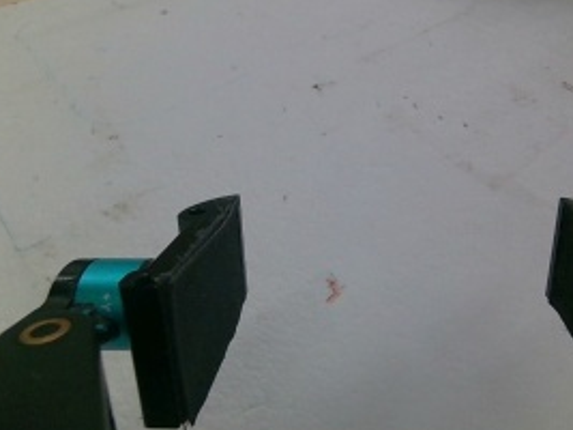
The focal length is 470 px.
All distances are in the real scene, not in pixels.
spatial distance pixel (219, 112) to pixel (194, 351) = 204 mm
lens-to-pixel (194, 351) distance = 79 mm
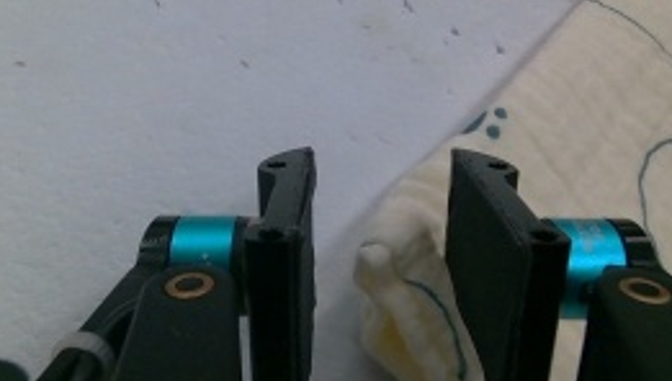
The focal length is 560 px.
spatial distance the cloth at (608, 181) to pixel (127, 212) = 110 mm
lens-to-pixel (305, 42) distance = 154 mm
